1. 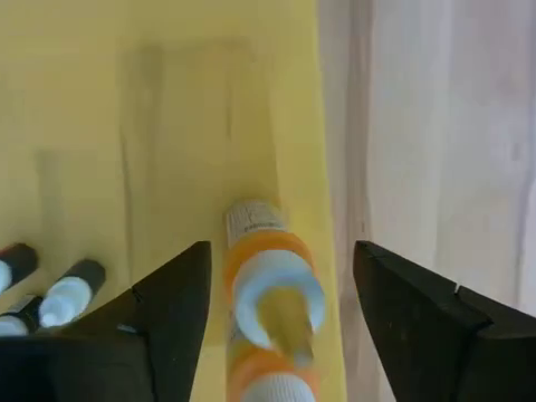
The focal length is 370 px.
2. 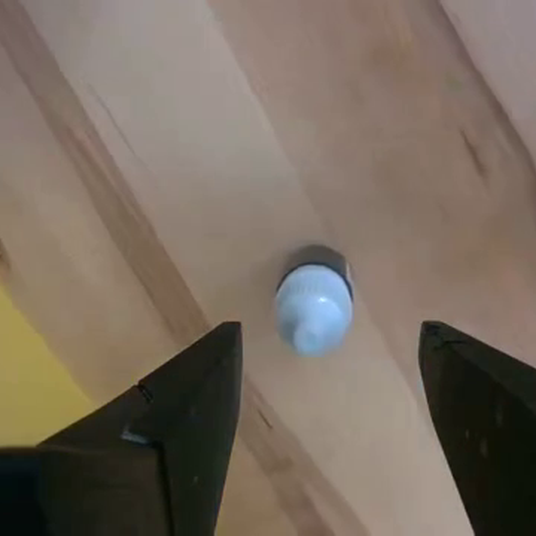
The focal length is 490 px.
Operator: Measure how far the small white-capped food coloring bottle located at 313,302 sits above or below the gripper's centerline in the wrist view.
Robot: up: 1.5 cm
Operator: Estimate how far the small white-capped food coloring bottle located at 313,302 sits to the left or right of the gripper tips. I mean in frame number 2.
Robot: left: 0.7 cm
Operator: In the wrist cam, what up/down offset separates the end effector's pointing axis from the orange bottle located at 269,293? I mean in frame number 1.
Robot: down: 0.6 cm
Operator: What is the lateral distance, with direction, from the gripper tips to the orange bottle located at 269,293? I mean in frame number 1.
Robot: left: 0.7 cm
